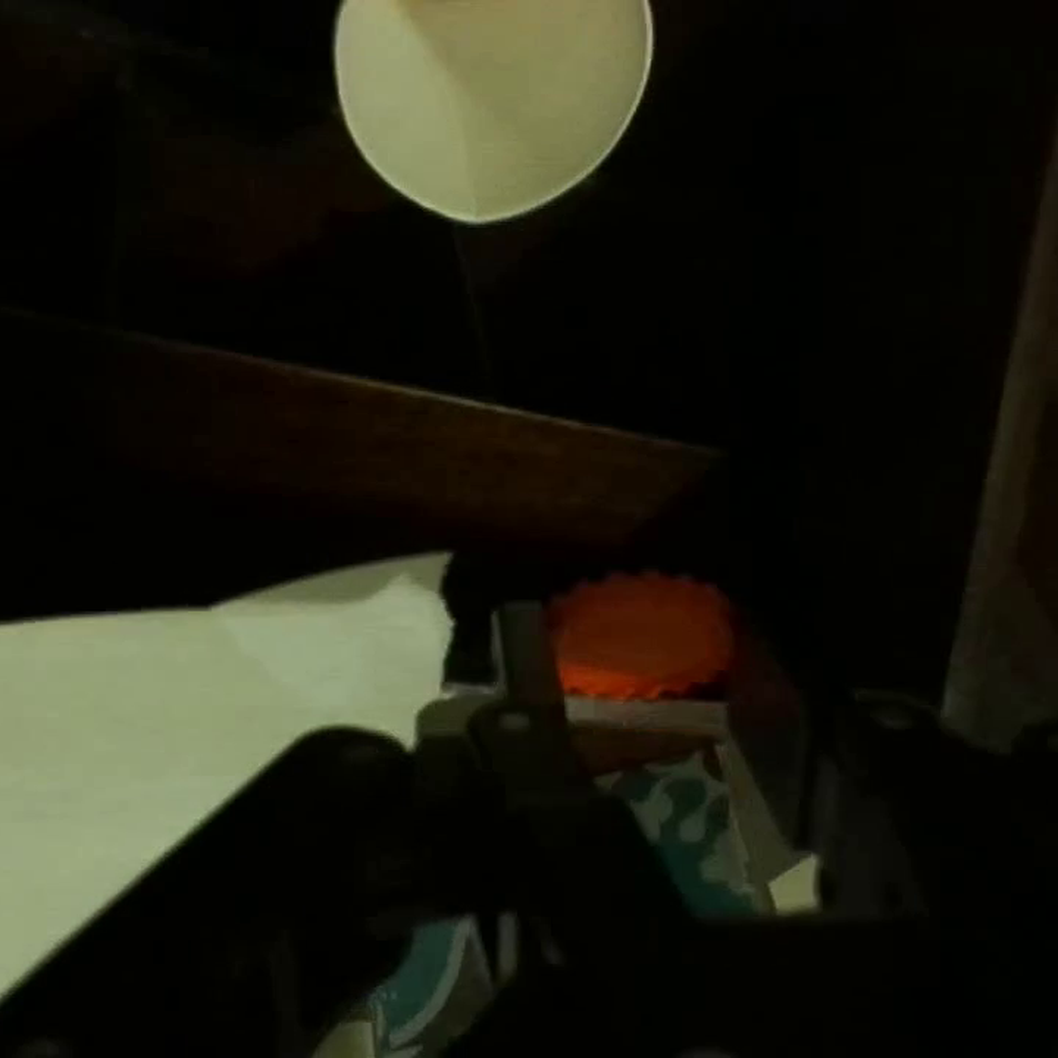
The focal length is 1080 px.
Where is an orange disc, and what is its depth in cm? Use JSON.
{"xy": [639, 626], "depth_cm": 16.3}
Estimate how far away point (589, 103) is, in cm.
30.6
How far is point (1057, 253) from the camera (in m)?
0.323
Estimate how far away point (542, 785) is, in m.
0.111
